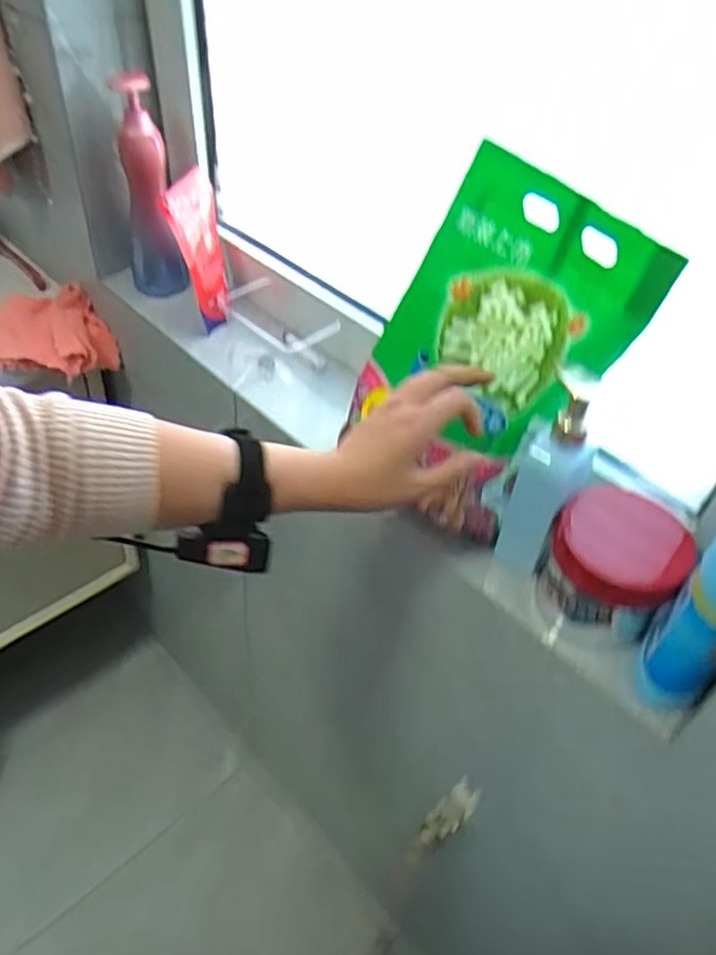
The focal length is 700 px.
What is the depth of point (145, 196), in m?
0.75
